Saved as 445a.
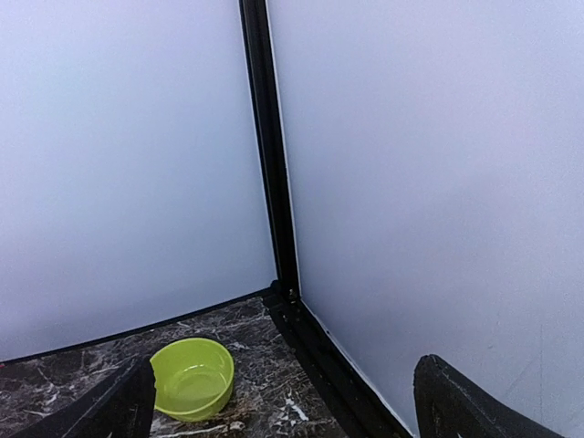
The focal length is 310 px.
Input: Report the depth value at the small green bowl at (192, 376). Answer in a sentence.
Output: The small green bowl at (192, 376) lies at roughly 35.2 cm from the camera.
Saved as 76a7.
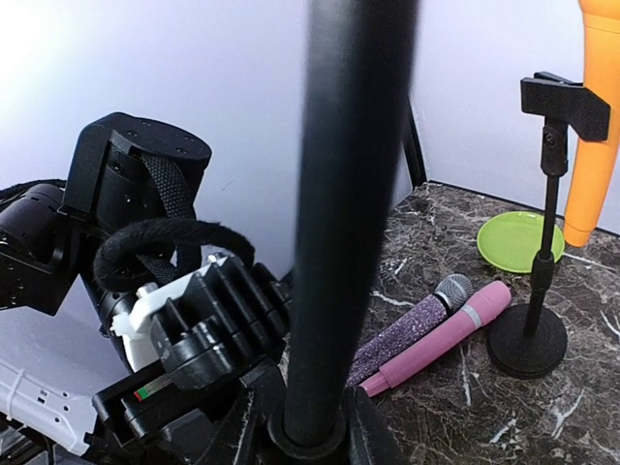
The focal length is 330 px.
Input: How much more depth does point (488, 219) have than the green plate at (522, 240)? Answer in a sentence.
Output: The difference in camera distance, point (488, 219) minus the green plate at (522, 240), is 8.4 cm.
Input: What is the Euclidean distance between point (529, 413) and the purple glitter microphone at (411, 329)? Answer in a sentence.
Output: Point (529, 413) and the purple glitter microphone at (411, 329) sit about 18.4 cm from each other.
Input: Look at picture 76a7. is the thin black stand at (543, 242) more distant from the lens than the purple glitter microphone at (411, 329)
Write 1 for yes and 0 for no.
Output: 0
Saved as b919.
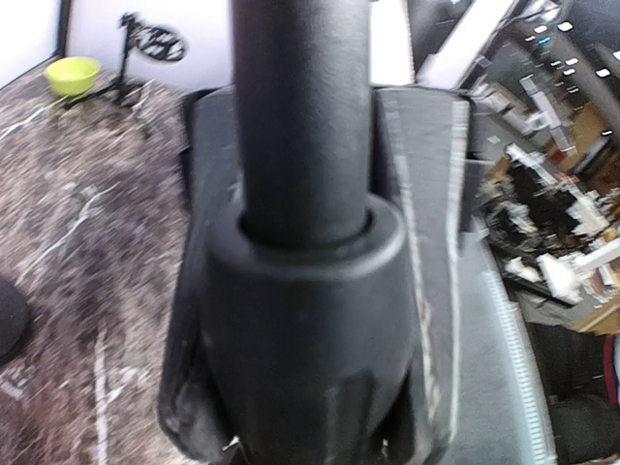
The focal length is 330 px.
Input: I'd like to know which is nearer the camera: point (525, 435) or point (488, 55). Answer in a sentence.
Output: Between point (525, 435) and point (488, 55), the lens is nearest to point (525, 435).
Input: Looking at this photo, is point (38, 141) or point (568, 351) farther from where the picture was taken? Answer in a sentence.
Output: In terms of distance to the camera, between point (38, 141) and point (568, 351) the larger belongs to point (568, 351).
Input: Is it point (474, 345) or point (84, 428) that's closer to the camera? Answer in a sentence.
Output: Of point (474, 345) and point (84, 428), the shallower in depth is point (84, 428).
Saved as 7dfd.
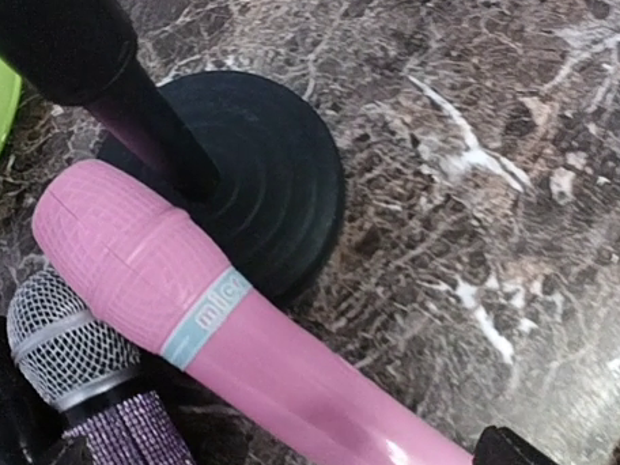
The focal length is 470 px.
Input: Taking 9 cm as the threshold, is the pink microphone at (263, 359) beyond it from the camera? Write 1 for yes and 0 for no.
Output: 1
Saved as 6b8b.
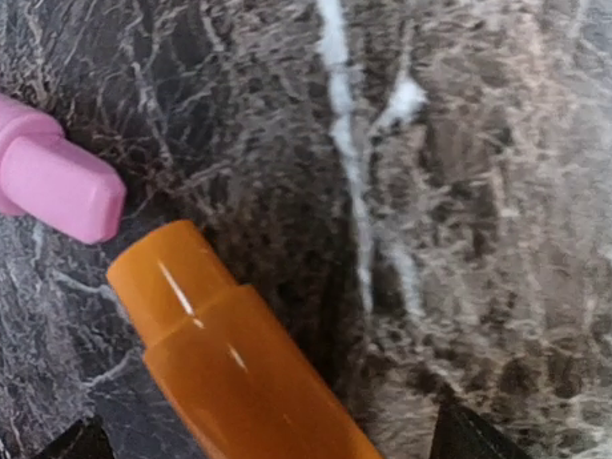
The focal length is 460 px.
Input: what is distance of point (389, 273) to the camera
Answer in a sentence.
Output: The distance between the lens and point (389, 273) is 9.9 cm.
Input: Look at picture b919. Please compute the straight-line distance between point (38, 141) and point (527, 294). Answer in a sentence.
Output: The vector from point (38, 141) to point (527, 294) has a length of 114.2 cm.
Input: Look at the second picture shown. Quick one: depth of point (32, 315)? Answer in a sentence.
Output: Point (32, 315) sits 40.5 cm from the camera.
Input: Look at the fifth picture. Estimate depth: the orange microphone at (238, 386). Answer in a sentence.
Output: From the lens, the orange microphone at (238, 386) is about 8.5 cm away.
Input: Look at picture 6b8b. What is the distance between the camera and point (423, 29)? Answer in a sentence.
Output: Point (423, 29) has a depth from the camera of 8.4 cm.
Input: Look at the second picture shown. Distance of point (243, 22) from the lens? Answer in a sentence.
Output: Relative to the camera, point (243, 22) sits at a depth of 46.3 cm.
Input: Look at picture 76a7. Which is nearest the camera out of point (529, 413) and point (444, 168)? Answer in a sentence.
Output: Of point (529, 413) and point (444, 168), the lower depth value goes to point (529, 413).
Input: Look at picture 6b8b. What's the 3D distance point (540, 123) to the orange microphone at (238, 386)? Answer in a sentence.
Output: The distance from point (540, 123) to the orange microphone at (238, 386) is 7.8 cm.
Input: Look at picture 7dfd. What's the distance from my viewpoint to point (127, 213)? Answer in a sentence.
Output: The camera sees point (127, 213) at a depth of 13.0 cm.
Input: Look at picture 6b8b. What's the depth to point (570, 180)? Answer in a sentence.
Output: The depth of point (570, 180) is 8.0 cm.
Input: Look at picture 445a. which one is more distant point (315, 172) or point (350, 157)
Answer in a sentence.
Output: Between point (350, 157) and point (315, 172), the one that lies farther from the camera is point (315, 172).
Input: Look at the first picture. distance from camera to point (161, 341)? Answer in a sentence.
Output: Point (161, 341) sits 43.2 cm from the camera.
